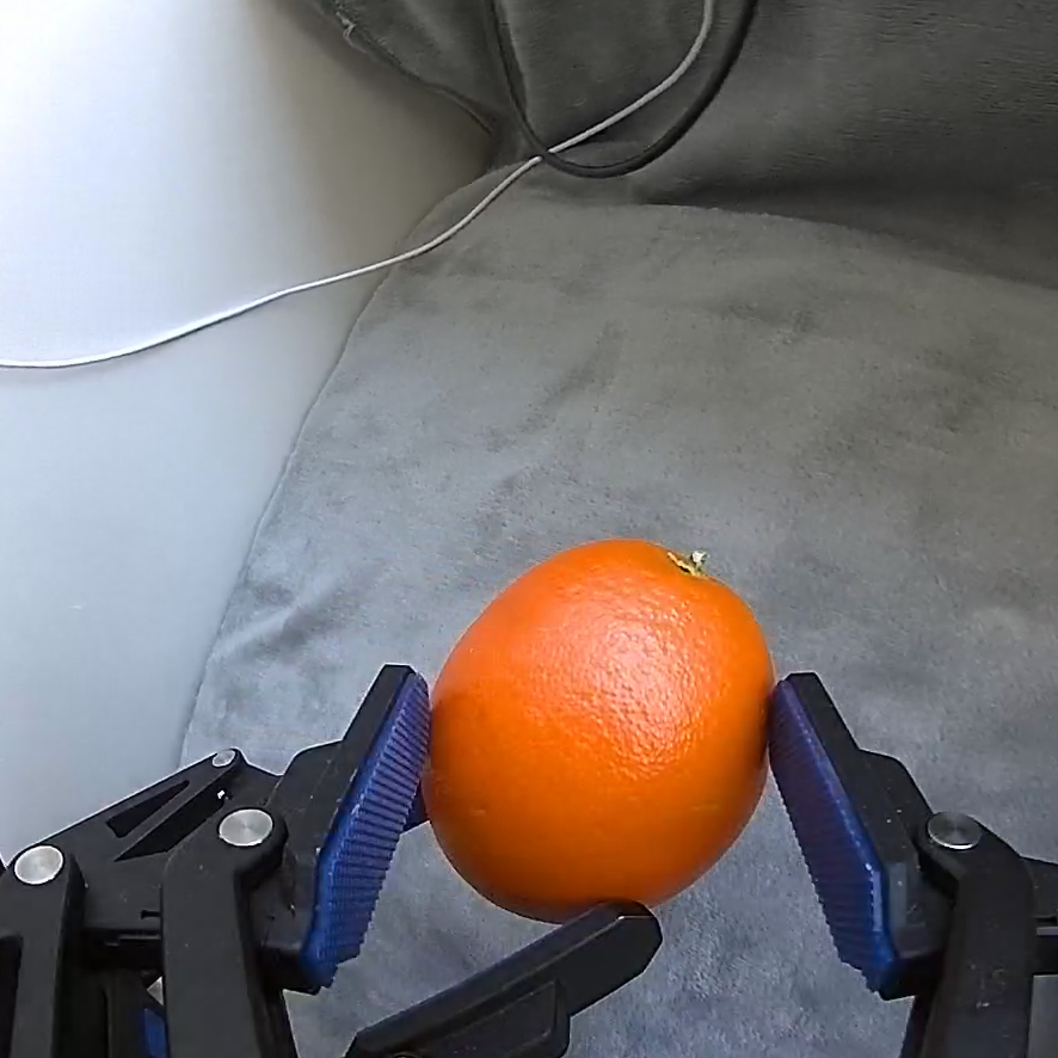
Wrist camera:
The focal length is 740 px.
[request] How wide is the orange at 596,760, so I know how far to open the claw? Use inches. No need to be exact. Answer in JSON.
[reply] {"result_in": 2}
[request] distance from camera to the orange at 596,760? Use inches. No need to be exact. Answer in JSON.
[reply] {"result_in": 4}
